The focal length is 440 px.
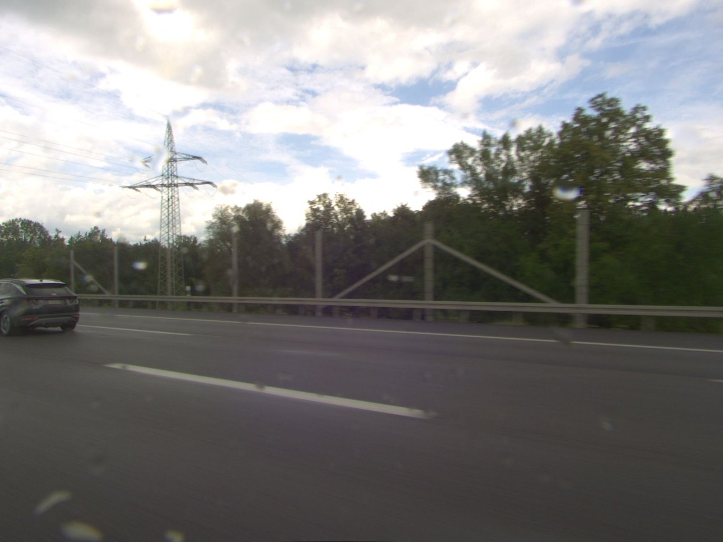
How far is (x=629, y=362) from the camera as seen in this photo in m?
8.68

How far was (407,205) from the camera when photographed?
56607mm

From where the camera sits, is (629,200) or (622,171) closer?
(622,171)

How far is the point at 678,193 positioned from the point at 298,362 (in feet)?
128

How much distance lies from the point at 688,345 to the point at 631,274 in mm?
26502

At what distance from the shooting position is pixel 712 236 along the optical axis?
2838 cm

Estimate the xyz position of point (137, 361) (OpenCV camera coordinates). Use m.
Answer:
(-4.26, 1.66, 8.17)

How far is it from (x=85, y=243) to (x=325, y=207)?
47815mm

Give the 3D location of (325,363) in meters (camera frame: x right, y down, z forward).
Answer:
(-0.67, 1.64, 8.06)

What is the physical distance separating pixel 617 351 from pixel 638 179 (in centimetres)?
3118

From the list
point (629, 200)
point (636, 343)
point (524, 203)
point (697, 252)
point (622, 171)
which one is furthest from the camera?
point (524, 203)

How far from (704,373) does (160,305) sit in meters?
29.1

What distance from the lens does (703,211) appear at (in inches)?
1133

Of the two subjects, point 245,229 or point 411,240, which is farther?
point 245,229

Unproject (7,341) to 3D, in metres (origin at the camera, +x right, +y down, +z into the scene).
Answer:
(-9.12, 1.74, 10.87)

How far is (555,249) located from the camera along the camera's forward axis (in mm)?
36992

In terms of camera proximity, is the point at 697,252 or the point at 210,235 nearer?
the point at 697,252

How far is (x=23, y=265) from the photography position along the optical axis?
75.6 metres

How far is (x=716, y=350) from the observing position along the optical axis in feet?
34.0

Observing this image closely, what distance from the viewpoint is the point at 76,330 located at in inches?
529

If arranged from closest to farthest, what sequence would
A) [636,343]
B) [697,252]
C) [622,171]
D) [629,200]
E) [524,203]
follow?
[636,343] < [697,252] < [622,171] < [629,200] < [524,203]

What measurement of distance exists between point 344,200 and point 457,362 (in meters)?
47.5

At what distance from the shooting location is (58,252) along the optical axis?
74220 mm
